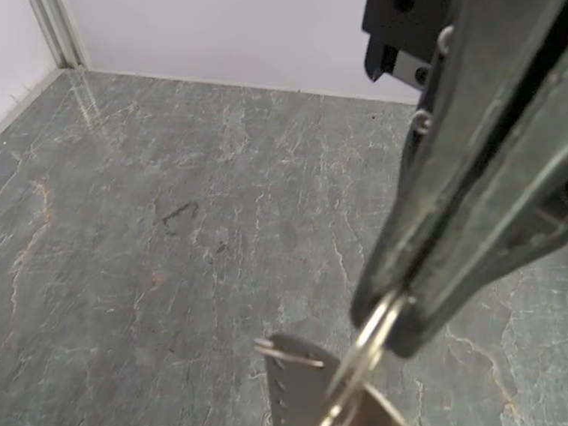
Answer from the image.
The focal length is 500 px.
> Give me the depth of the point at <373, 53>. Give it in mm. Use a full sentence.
The z-distance from the camera to the point at <373, 53> is 154 mm.
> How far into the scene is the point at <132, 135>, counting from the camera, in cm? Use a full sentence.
The distance between the lens and the point at <132, 135> is 63.2 cm.
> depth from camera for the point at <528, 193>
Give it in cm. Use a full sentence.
From the viewpoint of this photo, the point at <528, 193> is 7.5 cm away.
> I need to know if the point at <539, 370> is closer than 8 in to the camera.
No
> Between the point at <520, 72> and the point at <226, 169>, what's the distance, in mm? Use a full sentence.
distance from the point at <520, 72> to the point at <226, 169> is roughly 502 mm
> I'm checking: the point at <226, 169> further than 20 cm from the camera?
Yes
